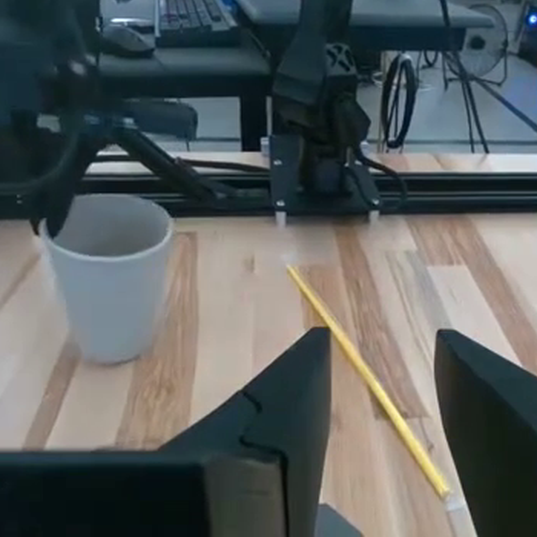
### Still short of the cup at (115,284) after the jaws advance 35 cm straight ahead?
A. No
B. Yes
A.

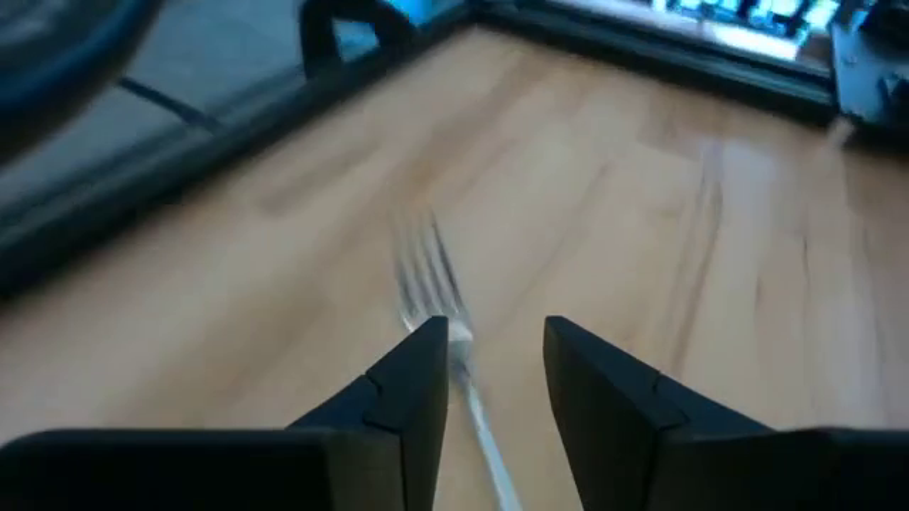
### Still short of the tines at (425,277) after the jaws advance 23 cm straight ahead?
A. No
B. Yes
A.

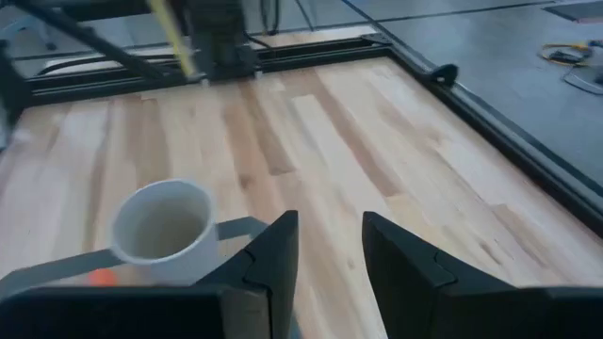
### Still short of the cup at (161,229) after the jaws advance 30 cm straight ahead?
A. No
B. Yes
A.

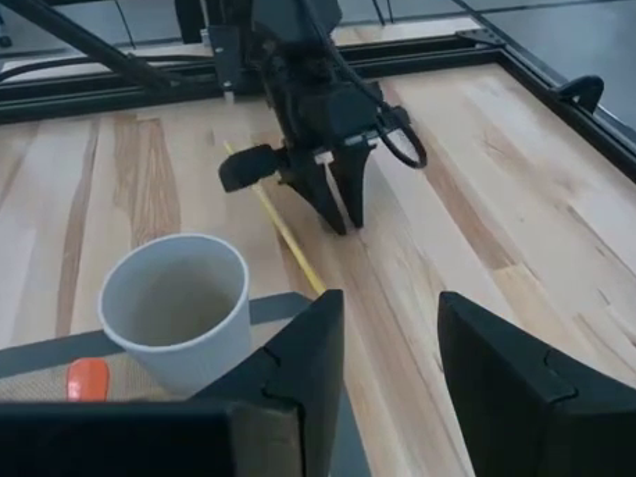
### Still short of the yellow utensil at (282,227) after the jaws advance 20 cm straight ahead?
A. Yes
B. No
A.

